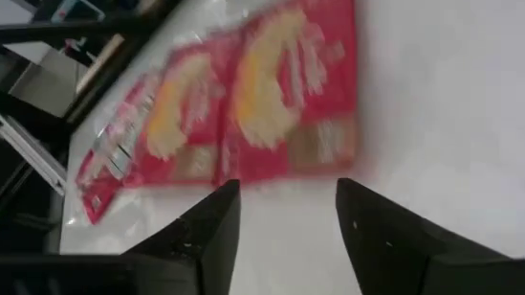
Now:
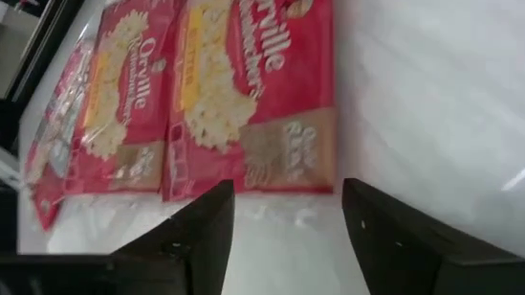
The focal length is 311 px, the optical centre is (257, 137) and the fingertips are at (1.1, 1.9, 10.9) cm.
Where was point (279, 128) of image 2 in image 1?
[315, 128]
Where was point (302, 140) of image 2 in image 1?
[332, 133]
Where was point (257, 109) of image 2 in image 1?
[300, 116]
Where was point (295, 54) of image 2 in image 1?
[330, 79]
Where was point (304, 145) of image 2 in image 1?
[334, 137]
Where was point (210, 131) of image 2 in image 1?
[261, 134]
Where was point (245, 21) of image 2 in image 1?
[292, 59]
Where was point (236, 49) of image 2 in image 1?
[285, 78]
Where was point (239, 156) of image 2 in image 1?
[284, 150]
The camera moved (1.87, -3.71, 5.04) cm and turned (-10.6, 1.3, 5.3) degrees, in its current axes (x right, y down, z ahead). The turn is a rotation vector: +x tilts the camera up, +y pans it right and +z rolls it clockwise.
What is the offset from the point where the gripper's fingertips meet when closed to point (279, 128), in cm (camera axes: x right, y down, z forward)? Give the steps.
In image 1: (315, 128)
Lens distortion: small
Without the rotation = (315, 128) rotated by (10.6, -1.3, -5.3) degrees = (305, 64)
Shift in y = 64 − 128 = -64 px
Pixels from centre = 64 − 137 = -73 px
Depth = (focal length × move down − pixels from centre × move ahead) ÷ shift = (311 × (-3.71) − (-73) × 5.04) ÷ (-64) = (-1153.81 − (-367.92)) ÷ (-64) = -785.89 ÷ (-64) = 12.3 cm
Right of the camera = (x − centre x) × depth ÷ focal length = (279 − 257) × 12.3 ÷ 311 = 0.9 cm
Down from the camera = (y − centre y) × depth ÷ focal length = (128 − 137) × 12.3 ÷ 311 = -0.4 cm
Offset = (right, down, depth) − fingertips = (0.9, -0.4, 12.3) − (1.1, 1.9, 10.9) = (-0.2, -2.3, 1.4) cm
Between the fingers? no
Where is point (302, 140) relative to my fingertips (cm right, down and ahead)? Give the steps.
In image 1: (332, 133)
Lens distortion: small
Without the rotation = (332, 133) rotated by (10.6, -1.3, -5.3) degrees = (323, 68)
Shift in y = 68 − 140 = -72 px
Pixels from centre = 68 − 137 = -69 px
Depth = (focal length × move down − pixels from centre × move ahead) ÷ shift = (311 × (-3.71) − (-69) × 5.04) ÷ (-72) = (-1153.81 − (-347.76)) ÷ (-72) = -806.05 ÷ (-72) = 11.2 cm
Right of the camera = (x − centre x) × depth ÷ focal length = (302 − 257) × 11.2 ÷ 311 = 1.6 cm
Down from the camera = (y − centre y) × depth ÷ focal length = (140 − 137) × 11.2 ÷ 311 = 0.1 cm
Offset = (right, down, depth) − fingertips = (1.6, 0.1, 11.2) − (1.1, 1.9, 10.9) = (0.5, -1.8, 0.3) cm
Between the fingers? maybe
